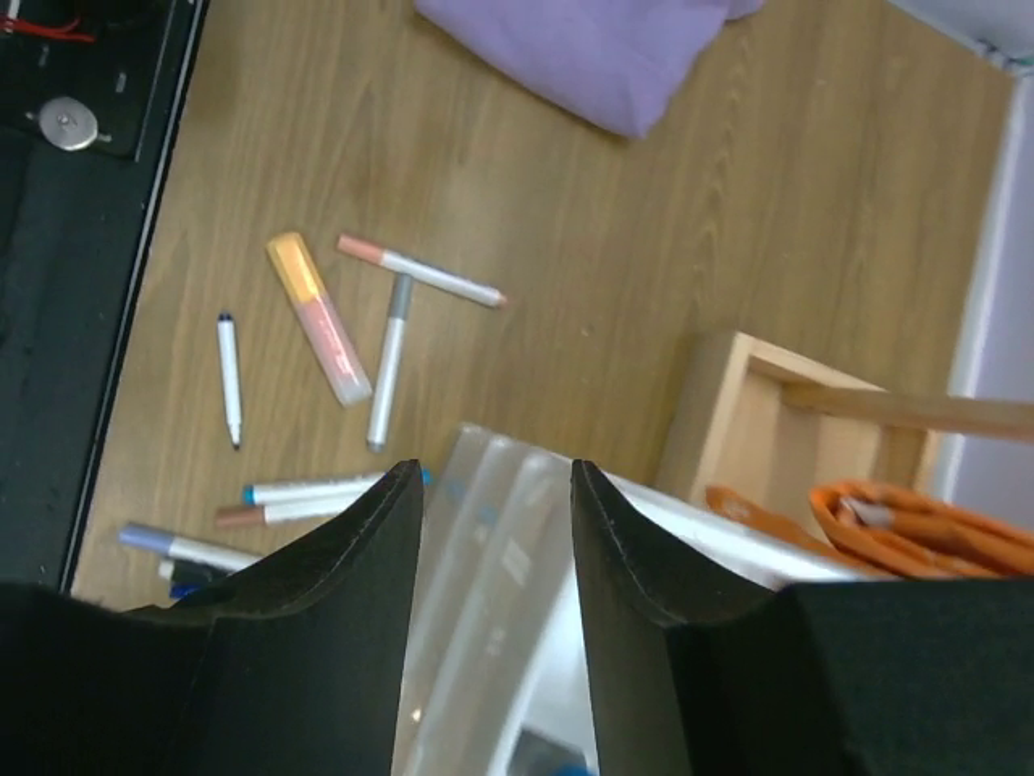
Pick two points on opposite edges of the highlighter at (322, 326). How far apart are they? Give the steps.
True span ≈ 11.8 cm
Opposite edges: (280, 235), (358, 402)
Span in pixels = √((358 − 280)² + (402 − 235)²) = 184 px
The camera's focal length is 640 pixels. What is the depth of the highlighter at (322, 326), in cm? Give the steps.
Distance = focal length × true span ÷ span in pixels = 640 × 11.8 ÷ 184 = 41.0 cm
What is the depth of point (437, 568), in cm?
39.5
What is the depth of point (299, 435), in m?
0.43
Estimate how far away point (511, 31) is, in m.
0.43
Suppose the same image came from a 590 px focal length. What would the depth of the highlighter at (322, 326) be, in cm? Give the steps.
Distance = focal length × true span ÷ span in pixels = 590 × 11.8 ÷ 184 = 37.8 cm
